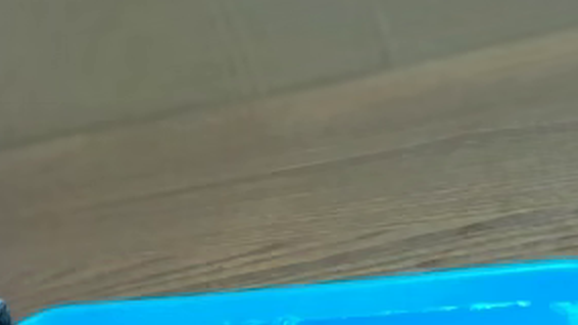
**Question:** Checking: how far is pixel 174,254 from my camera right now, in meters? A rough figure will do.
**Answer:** 0.50 m or so.

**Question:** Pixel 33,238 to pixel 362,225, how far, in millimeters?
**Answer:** I get 324 mm.

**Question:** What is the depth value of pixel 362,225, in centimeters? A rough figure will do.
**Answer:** Pixel 362,225 sits about 44 cm away.

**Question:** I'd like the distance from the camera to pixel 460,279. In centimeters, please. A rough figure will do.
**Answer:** 34 cm or so.

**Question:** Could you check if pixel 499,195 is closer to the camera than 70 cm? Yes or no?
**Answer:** yes

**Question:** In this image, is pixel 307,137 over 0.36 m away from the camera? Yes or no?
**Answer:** yes

